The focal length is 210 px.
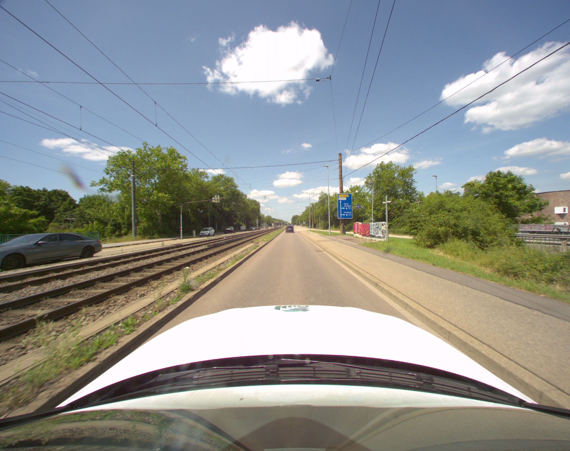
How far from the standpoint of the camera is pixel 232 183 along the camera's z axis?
7137 cm

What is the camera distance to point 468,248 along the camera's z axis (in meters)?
9.42

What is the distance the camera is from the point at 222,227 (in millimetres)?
70340

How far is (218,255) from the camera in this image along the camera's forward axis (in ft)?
37.5

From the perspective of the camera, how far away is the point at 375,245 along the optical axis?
37.9ft

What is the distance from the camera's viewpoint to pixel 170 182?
37546 millimetres

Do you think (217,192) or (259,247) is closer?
(259,247)

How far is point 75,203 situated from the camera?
186ft

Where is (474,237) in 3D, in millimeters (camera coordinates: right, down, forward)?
(9090, 622, 10475)

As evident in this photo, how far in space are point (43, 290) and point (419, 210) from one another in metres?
16.1

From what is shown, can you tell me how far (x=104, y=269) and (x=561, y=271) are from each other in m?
13.0

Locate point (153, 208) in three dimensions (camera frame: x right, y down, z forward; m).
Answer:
(-22.04, -2.57, 34.67)

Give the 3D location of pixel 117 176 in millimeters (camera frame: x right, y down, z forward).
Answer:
(-26619, -7269, 33018)

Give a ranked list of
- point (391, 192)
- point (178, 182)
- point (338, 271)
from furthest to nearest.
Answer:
point (391, 192) > point (178, 182) > point (338, 271)

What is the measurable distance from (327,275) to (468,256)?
5.85 meters

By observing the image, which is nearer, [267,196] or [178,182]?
[267,196]

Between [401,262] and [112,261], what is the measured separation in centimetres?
1286

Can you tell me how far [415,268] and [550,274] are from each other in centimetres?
249

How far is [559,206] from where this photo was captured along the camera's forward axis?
58360 mm

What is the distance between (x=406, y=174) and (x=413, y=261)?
3824 centimetres

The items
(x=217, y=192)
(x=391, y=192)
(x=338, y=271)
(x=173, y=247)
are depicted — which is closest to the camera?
(x=338, y=271)

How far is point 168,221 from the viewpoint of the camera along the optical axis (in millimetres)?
38585

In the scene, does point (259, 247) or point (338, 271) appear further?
point (259, 247)
